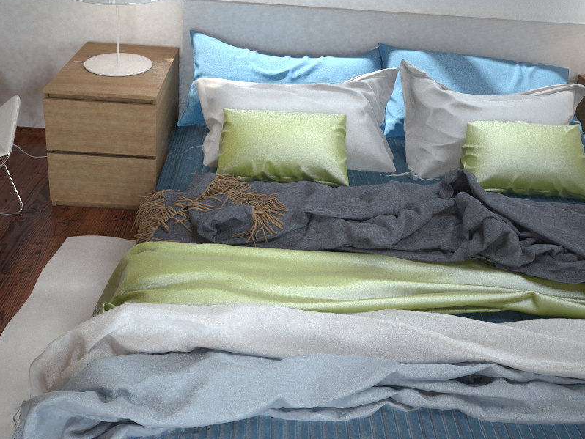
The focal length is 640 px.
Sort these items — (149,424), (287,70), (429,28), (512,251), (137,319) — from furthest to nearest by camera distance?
(429,28)
(287,70)
(512,251)
(137,319)
(149,424)

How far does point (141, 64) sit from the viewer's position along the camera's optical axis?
2.59m

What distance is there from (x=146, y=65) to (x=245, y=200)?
0.93m

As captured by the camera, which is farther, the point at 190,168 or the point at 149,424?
the point at 190,168

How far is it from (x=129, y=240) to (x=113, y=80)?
62 centimetres

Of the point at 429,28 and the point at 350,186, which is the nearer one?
the point at 350,186

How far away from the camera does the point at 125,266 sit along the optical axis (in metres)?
1.80

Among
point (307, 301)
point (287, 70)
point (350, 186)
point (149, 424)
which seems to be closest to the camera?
point (149, 424)

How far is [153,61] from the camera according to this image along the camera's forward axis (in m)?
2.67

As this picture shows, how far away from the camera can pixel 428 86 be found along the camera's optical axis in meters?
2.49

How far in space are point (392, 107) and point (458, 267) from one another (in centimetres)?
106

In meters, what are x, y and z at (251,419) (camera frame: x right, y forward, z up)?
(-0.09, 1.45, -0.41)

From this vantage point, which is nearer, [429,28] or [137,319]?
[137,319]

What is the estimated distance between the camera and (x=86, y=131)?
2.41 m

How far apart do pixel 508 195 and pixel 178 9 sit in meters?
1.60

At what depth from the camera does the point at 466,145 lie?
2.38 meters

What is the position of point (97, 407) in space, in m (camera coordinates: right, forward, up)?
(-0.38, 1.30, -0.35)

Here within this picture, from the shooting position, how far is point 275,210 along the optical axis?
6.56ft

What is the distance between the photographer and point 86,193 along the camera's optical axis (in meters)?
2.56

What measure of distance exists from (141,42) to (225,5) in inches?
17.4

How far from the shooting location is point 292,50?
2.86 meters

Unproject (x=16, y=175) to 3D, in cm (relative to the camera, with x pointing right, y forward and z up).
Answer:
(-121, 278, 19)

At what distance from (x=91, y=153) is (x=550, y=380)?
176 cm
